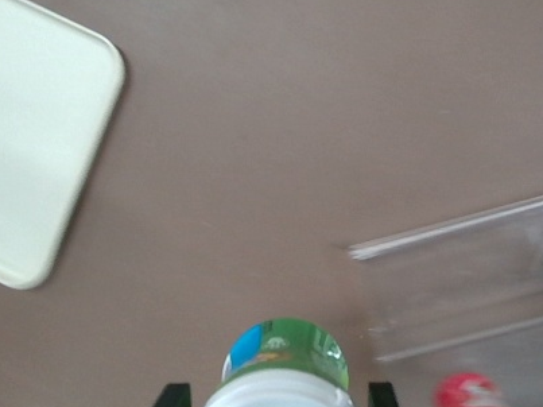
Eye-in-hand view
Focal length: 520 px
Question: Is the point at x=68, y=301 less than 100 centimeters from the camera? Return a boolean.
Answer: True

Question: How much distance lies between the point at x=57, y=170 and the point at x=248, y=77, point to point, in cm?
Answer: About 21.2 centimeters.

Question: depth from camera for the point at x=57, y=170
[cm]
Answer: About 53.3 centimeters.

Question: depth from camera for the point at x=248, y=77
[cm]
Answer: The camera is 50.0 centimeters from the point at x=248, y=77.

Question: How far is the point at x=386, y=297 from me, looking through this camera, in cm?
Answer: I'd estimate 49.9 centimeters.

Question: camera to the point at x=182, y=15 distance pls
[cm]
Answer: Around 50.4 centimeters.

